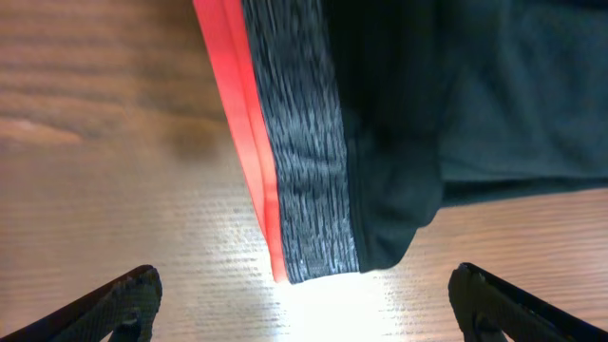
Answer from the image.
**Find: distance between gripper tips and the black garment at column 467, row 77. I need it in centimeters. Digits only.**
13.9

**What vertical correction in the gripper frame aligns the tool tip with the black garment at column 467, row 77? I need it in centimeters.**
4.5 up

